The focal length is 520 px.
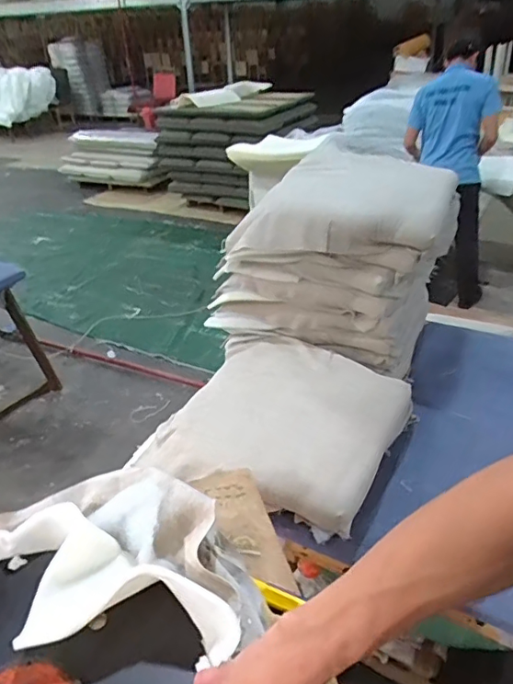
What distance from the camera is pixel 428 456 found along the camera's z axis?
132.6 centimetres

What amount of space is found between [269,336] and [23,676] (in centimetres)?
110.6

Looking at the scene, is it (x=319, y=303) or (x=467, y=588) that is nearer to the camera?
(x=467, y=588)

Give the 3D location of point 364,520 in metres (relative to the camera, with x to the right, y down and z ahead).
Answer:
(0.236, 0.390, 1.138)

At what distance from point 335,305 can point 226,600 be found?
38.05 inches

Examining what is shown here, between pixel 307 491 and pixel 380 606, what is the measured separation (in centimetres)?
70.0

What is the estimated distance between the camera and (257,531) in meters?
0.796

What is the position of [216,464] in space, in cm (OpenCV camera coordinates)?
(-8.8, 27.1, 115.4)

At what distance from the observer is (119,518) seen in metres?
0.687

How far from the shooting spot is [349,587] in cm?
39.9

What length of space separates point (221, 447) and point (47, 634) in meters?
0.642

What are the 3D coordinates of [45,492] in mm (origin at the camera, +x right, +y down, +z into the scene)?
(-952, 678, 2355)

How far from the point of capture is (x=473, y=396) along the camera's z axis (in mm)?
1500

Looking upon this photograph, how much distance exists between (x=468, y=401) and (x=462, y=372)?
10.3 centimetres

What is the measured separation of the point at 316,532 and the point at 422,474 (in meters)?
0.321

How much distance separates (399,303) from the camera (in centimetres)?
137.1

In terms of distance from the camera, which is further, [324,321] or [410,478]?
[324,321]

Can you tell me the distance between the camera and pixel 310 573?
1.288 metres

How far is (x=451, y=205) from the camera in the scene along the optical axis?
165.0 cm

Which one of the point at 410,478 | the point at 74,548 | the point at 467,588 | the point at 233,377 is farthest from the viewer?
the point at 233,377

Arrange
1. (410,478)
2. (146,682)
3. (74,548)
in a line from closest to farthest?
(146,682) → (74,548) → (410,478)

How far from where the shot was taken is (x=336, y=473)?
1.106 meters

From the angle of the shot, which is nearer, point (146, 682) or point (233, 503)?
point (146, 682)
